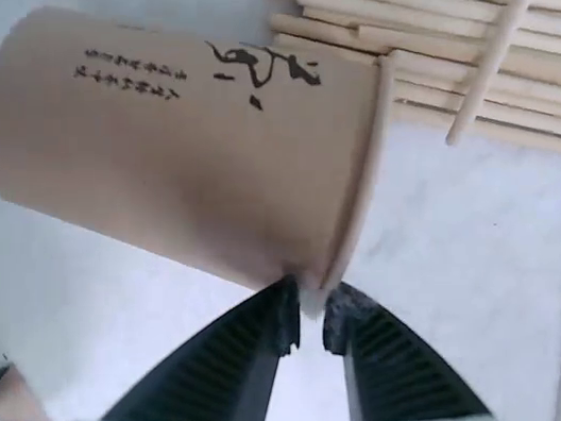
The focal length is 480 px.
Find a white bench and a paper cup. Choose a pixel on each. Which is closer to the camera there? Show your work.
White bench: pixel (487, 232), depth ≈ 18.8 cm
Paper cup: pixel (177, 168), depth ≈ 12.5 cm
Comparison: 12.5 < 18.8
Closer: paper cup
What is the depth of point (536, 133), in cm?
17.4
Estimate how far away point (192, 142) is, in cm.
12.4
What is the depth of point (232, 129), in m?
0.123
